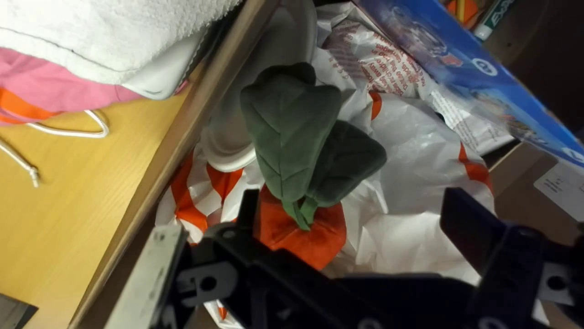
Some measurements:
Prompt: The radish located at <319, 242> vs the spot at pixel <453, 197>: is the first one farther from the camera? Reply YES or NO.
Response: YES.

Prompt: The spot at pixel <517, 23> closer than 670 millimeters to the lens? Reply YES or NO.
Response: YES.

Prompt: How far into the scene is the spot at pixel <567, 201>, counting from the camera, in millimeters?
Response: The spot at pixel <567, 201> sits about 323 millimeters away.

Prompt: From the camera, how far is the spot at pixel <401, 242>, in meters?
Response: Approximately 0.259 meters.

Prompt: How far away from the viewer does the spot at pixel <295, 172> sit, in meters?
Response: I'd estimate 0.199 meters.

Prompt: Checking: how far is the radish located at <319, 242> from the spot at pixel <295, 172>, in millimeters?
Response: My estimate is 70 millimeters.

